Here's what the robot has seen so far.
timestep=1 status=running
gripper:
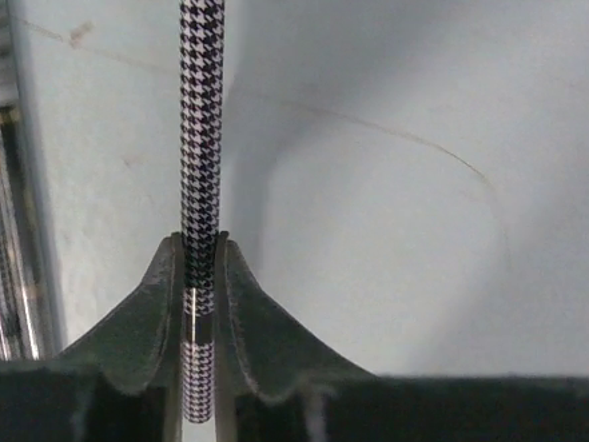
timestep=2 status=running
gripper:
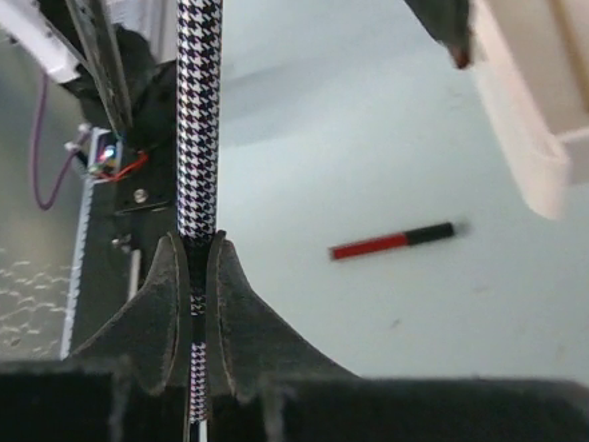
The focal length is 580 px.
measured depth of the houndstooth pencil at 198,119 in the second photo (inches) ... 4.5
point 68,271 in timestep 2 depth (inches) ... 23.1
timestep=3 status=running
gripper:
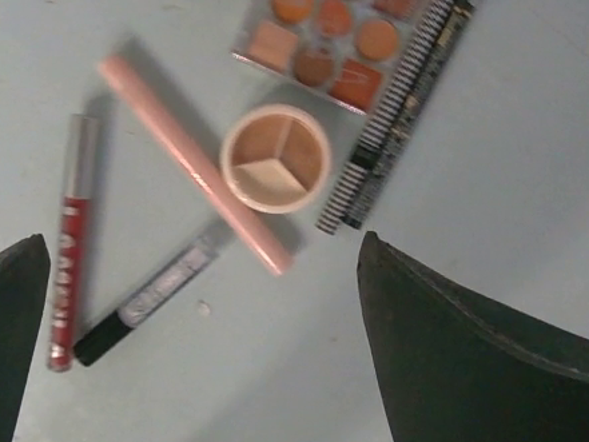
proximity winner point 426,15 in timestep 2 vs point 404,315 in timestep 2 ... point 426,15 in timestep 2
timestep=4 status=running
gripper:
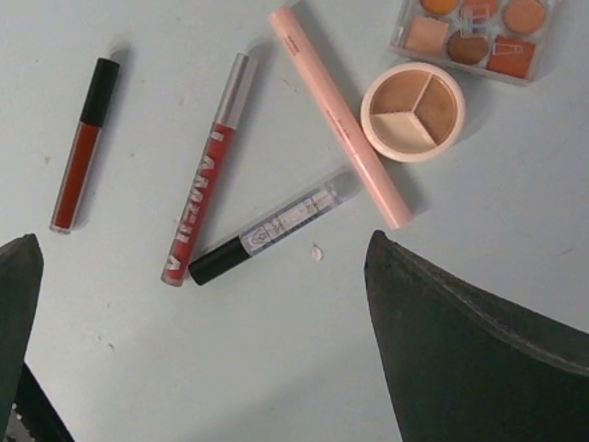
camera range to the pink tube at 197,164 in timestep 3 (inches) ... 10.4
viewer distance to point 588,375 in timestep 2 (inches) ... 17.1
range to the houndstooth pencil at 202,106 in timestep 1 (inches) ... 4.4
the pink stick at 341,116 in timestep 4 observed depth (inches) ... 11.9
